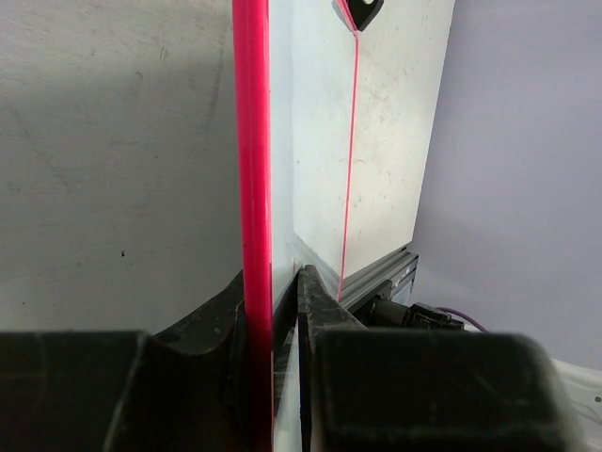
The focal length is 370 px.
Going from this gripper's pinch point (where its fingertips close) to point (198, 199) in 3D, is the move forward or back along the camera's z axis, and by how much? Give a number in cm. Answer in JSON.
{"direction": "forward", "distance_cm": 8.9}

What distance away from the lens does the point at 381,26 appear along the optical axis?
0.423 metres

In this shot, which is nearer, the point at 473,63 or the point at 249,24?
the point at 249,24

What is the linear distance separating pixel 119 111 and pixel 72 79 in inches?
0.99

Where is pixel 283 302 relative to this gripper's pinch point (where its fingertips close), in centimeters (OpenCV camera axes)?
(0.2, 0.6, -3.3)

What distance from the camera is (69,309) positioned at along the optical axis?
181 millimetres

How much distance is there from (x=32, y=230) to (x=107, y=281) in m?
0.048

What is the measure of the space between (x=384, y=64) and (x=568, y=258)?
540 mm

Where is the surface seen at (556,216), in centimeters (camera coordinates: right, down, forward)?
(49.8, -2.5, 69.3)

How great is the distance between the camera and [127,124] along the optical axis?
0.187m

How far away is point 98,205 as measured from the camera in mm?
183

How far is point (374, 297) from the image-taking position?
0.615m

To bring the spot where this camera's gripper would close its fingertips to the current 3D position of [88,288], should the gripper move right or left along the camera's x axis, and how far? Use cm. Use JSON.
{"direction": "left", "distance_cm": 10.0}

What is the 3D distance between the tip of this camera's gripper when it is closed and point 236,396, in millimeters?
76

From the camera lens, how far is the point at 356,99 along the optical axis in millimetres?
401

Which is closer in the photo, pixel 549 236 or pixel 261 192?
pixel 261 192

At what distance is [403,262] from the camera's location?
2.512ft

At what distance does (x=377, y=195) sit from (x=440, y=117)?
1.139 ft

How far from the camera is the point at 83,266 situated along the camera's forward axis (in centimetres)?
18.3

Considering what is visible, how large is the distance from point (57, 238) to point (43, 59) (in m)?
0.077

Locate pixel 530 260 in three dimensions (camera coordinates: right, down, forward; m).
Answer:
(0.468, 0.061, 0.725)

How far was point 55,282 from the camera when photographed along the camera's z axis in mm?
173

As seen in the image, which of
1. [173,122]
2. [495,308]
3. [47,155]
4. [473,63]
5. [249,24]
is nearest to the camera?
[249,24]

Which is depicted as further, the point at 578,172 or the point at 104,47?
the point at 578,172

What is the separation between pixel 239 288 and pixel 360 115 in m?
0.361

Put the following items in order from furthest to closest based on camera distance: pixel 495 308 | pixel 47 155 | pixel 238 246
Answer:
1. pixel 495 308
2. pixel 238 246
3. pixel 47 155

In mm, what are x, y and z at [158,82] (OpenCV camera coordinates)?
(-73, -79, 196)
